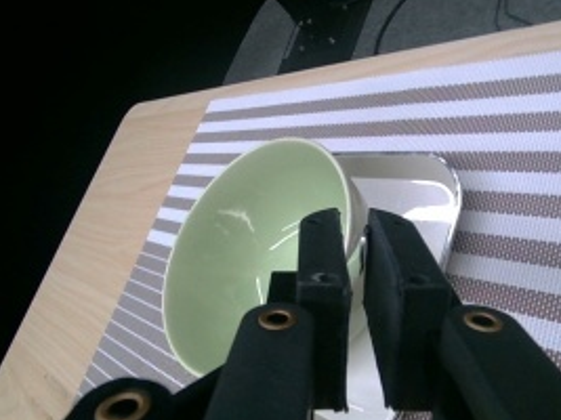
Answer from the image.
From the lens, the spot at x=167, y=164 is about 46 centimetres away.
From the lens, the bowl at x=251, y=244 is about 27 centimetres away.
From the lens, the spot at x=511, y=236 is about 21 centimetres away.
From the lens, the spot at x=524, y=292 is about 19 centimetres away.
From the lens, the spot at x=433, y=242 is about 23 centimetres away.
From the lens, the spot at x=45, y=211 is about 111 centimetres away.
